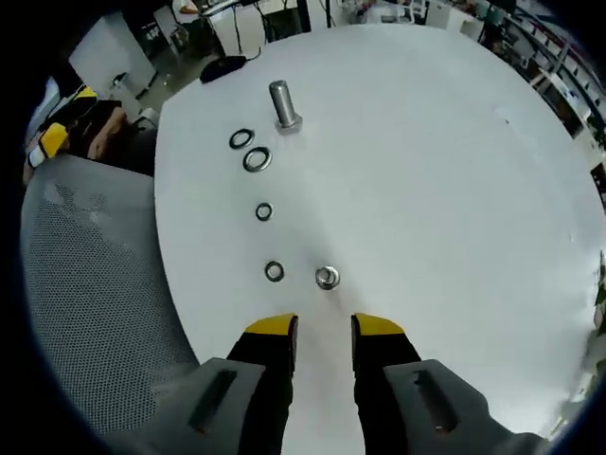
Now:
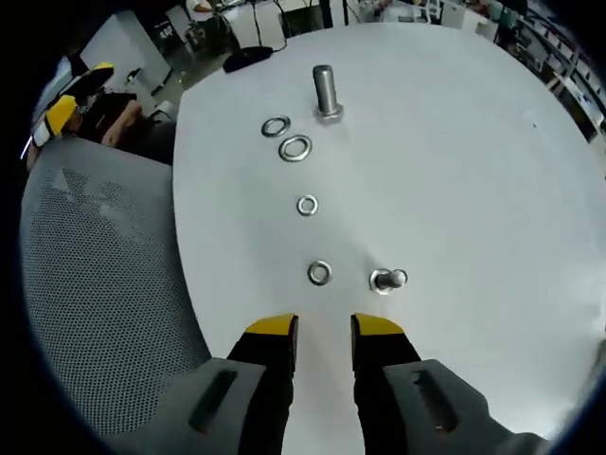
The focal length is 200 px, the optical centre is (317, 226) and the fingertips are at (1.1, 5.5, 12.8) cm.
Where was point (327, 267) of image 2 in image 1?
[281, 265]
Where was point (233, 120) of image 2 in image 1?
[206, 132]
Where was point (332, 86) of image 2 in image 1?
[289, 100]
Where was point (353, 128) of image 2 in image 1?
[313, 137]
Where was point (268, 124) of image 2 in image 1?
[235, 137]
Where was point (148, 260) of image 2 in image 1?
[133, 266]
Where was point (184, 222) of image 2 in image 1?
[165, 227]
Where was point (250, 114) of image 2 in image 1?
[220, 125]
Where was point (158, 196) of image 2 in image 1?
[141, 207]
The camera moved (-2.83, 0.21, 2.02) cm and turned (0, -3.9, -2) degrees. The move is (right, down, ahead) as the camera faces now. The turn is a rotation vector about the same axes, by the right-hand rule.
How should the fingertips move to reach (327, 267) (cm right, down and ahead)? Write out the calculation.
In image 1: (281, 265)
Lens distortion: small
With the camera's turn undone = (281, 265) rotated by (0, 3.9, 2) degrees = (294, 264)
Parallax in x = 294 - 327 = -33 px
Pixels from centre = 294 - 317 = -23 px
Depth = (focal length · move right - pixels from centre · move ahead) / parallax = (200 · (-2.83) - (-23) · 2.02) / (-33) = (-566 - (-46.46)) / (-33) = -519.54 / (-33) = 15.7 cm
Right of the camera = (x - centre x) · depth / focal length = (327 - 317) · 15.7 / 200 = 0.8 cm
Down from the camera = (y - centre y) · depth / focal length = (267 - 226) · 15.7 / 200 = 3.2 cm
Offset = (right, down, depth) - fingertips = (0.8, 3.2, 15.7) - (1.1, 5.5, 12.8) = (-0.3, -2.3, 2.9) cm
Would closing now pinch that exact spot? no
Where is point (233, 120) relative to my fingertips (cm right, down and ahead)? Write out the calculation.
In image 1: (206, 132)
Lens distortion: too large to triangulate
Depth by eye ≈ 23.6 cm
Right of the camera ≈ -11.8 cm
Down from the camera ≈ -14.9 cm
Offset = (right, down, depth) - fingertips = (-11.8, -14.9, 23.6) - (1.1, 5.5, 12.8) = (-12.9, -20.4, 10.8) cm
Would closing now pinch that exact spot? no
